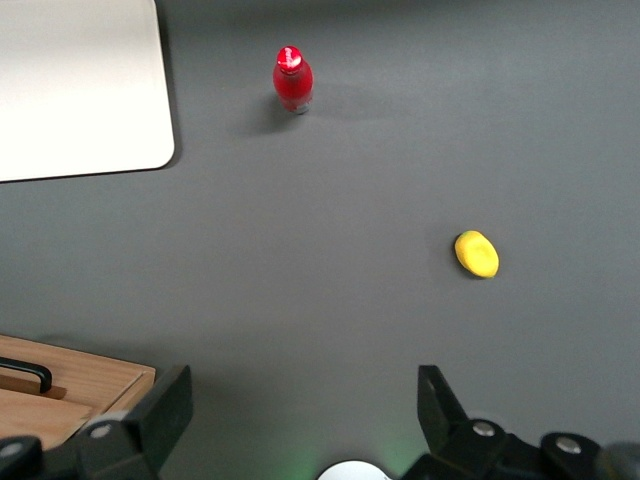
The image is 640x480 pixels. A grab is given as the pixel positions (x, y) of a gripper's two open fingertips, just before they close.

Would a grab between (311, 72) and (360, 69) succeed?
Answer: No

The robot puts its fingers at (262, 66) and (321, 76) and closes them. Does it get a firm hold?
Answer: Yes

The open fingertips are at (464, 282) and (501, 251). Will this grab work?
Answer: Yes

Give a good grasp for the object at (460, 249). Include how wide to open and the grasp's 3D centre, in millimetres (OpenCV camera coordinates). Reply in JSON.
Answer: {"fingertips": [[453, 266], [487, 236]], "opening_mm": 76, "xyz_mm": [244, 19, 643]}

